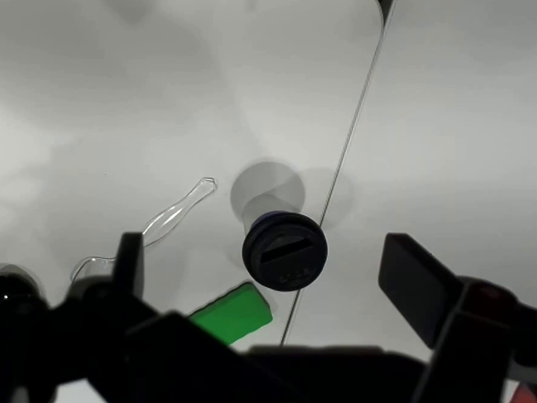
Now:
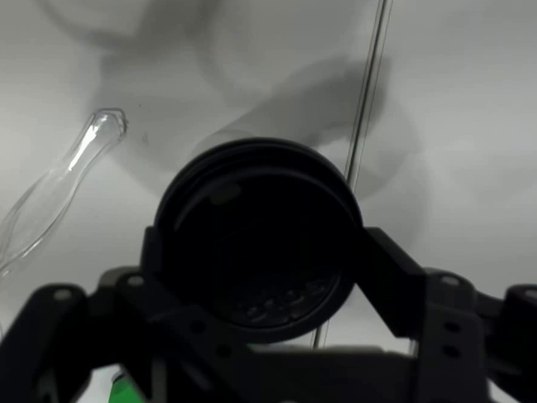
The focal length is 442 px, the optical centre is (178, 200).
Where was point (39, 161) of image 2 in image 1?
[168, 200]
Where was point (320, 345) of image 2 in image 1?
[296, 308]
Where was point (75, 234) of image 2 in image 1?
[178, 238]
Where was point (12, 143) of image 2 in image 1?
[157, 189]
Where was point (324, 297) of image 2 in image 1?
[312, 276]
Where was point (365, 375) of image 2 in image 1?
on the gripper
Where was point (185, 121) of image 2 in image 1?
[246, 188]
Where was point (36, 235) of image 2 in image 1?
[157, 237]
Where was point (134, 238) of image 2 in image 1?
[209, 243]
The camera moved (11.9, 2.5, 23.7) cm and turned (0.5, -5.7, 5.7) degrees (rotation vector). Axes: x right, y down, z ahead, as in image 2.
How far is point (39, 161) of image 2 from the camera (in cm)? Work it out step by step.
In image 1: (168, 200)
Lens distortion: small
Without the rotation = (168, 200) rotated by (-0.5, 5.7, -5.7) degrees = (212, 203)
Parallax in x = 212 − 39 = 173 px
Pixels from centre = 212 − 178 = 34 px
Depth = (focal length × move right − pixels from centre × move ahead) / parallax = (442 × 11.9 − 34 × 23.7) / 173 = (5259.8 − 805.8) / 173 = 4454 / 173 = 25.7 cm
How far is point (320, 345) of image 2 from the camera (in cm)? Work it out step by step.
In image 1: (296, 308)
Lens distortion: small
Without the rotation = (296, 308) rotated by (-0.5, 5.7, -5.7) degrees = (356, 301)
Parallax in y = 301 − 345 = -44 px
Pixels from centre = 301 − 200 = 101 px
Depth = (focal length × move down − pixels from centre × move ahead) / parallax = (442 × 2.5 − 101 × 23.7) / (-44) = (1105 − 2393.7) / (-44) = -1288.7 / (-44) = 29.3 cm
